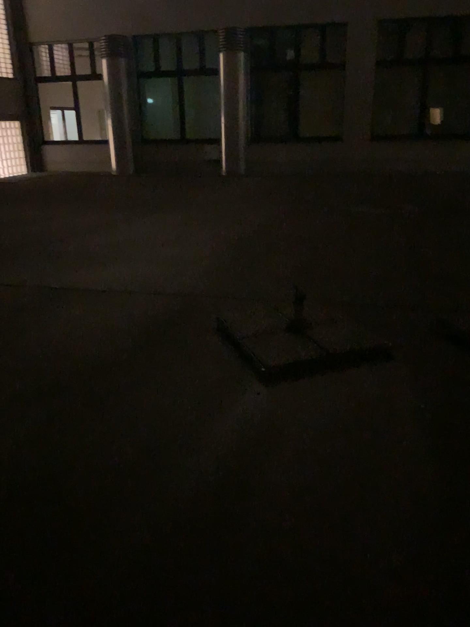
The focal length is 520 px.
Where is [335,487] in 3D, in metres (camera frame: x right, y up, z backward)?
(0.41, -0.73, -2.10)

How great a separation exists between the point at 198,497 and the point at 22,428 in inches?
40.8

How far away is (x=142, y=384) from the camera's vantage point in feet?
9.60

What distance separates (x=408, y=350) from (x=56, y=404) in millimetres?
2103

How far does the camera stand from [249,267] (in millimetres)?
4977

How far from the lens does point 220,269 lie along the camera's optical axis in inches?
194

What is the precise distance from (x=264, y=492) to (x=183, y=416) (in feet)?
2.24

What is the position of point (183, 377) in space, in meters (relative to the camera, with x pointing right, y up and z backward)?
(-0.29, -0.41, -2.99)

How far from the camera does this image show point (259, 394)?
280cm

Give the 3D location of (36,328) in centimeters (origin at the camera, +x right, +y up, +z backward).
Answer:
(-141, -15, -371)

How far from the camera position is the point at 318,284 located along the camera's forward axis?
175 inches

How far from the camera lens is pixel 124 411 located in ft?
8.78

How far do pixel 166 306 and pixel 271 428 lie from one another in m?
1.81

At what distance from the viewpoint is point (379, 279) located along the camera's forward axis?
4.58 m

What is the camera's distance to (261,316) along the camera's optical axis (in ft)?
11.8

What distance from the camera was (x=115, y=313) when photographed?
12.9ft
